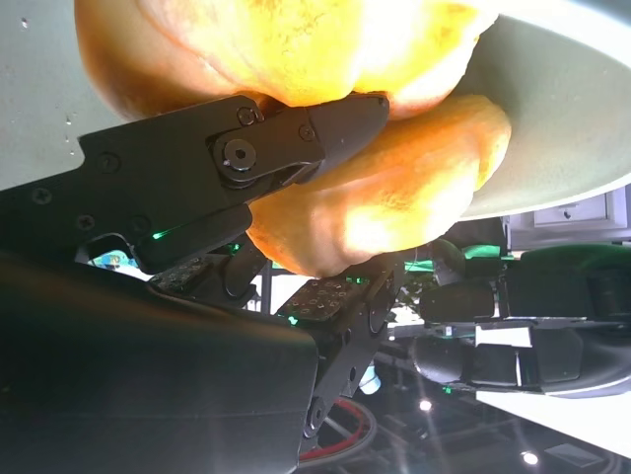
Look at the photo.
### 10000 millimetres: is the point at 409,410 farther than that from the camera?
No.

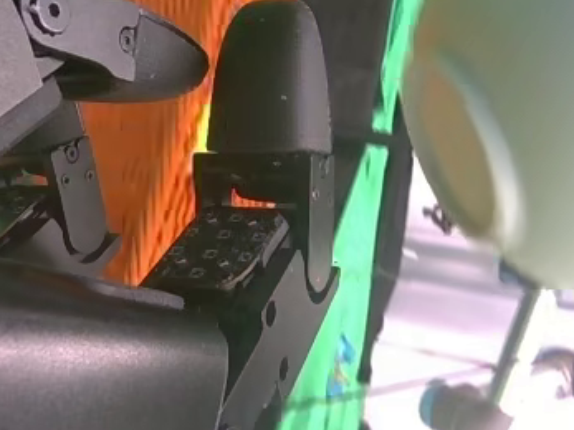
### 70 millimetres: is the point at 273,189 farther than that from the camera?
Yes.

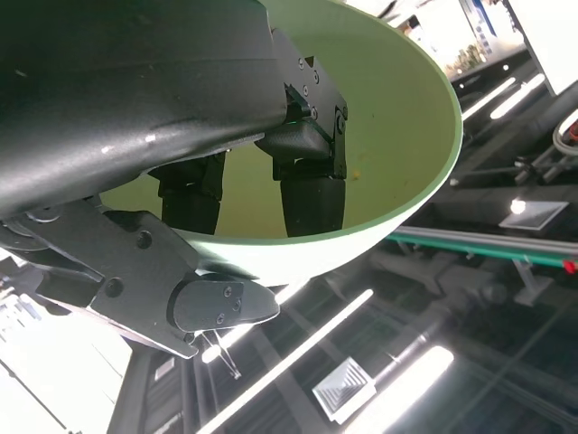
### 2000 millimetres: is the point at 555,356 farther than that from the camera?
Yes.

